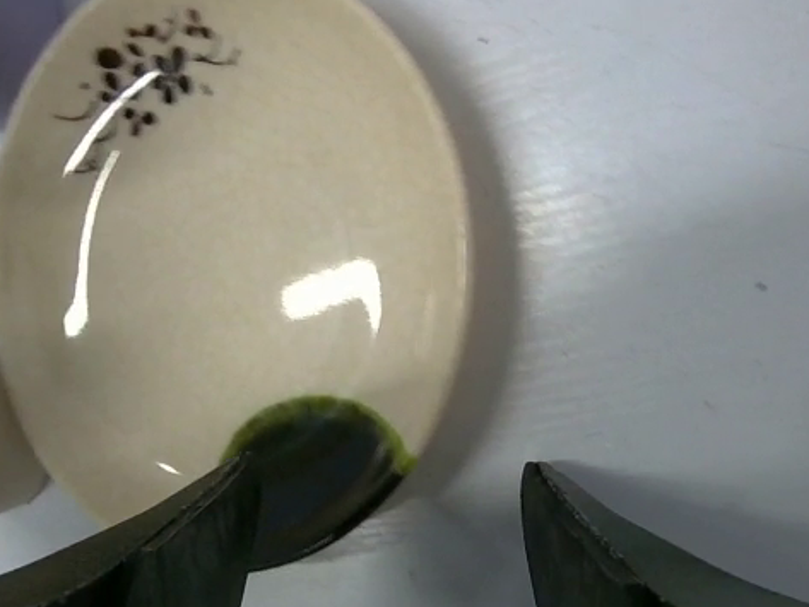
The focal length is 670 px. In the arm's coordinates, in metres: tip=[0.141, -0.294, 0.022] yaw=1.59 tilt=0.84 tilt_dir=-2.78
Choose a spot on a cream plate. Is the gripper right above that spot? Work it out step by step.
Cream plate: at (230, 265)
Spot straight below the gripper: (394, 470)
Offset right in the picture ≈ -0.055 m
Offset up in the picture ≈ 0.049 m
Picture right, in the arm's axes = (cos(yaw), sin(yaw)) = (cos(1.59), sin(1.59)) = (-0.019, 1.000)
Picture up, in the arm's axes = (-sin(yaw), cos(yaw)) = (-1.000, -0.019)
Move = offset right · picture right + offset up · picture up = -0.055 · (-0.019, 1.000) + 0.049 · (-1.000, -0.019) = (-0.048, -0.056) m
New position = tip + move = (0.141, -0.294) + (-0.048, -0.056) = (0.093, -0.350) m
Distance to move = √((-0.048)² + (-0.056)²) = 0.074 m
Lined up (within 0.02 m)? 0.074 ≥ 0.02, so no
